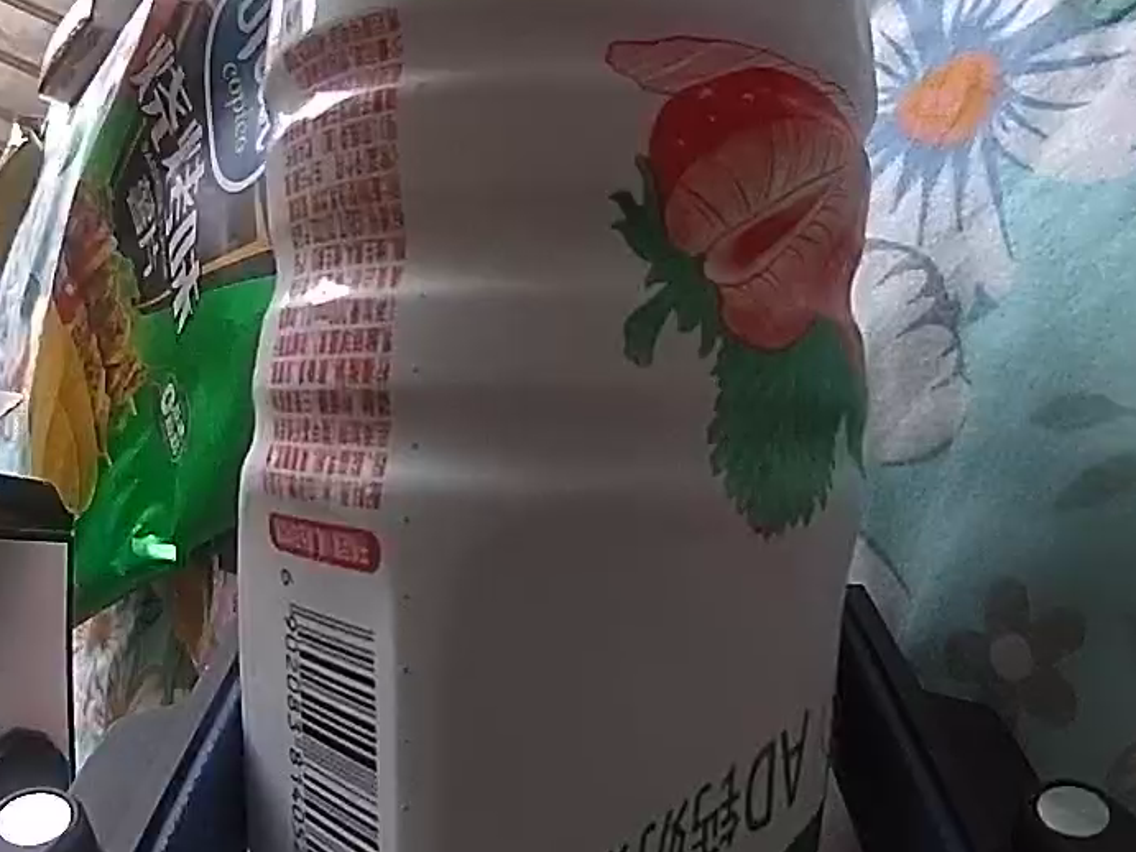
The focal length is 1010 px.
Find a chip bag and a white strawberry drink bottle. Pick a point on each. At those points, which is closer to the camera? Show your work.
Chip bag: pixel (163, 270), depth ≈ 24.7 cm
White strawberry drink bottle: pixel (558, 467), depth ≈ 7.5 cm
Depths: 7.5 < 24.7
Answer: white strawberry drink bottle
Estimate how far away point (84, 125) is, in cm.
44.4
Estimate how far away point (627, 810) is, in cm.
7.5
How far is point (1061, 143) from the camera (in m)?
0.115
